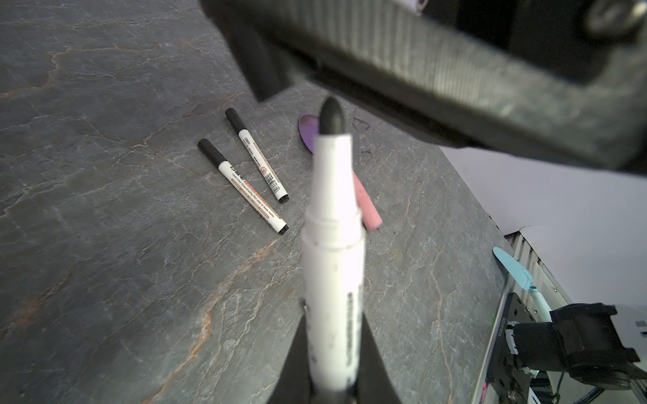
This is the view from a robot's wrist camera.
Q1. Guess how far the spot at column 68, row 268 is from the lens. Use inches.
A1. 6.9 in.

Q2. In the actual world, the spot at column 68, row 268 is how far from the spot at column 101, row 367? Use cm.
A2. 7.4 cm.

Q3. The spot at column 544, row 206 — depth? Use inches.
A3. 22.0 in.

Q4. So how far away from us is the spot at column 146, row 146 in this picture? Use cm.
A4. 23.9 cm.

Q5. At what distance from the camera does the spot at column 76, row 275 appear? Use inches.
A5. 6.9 in.

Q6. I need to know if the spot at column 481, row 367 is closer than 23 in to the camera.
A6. Yep.

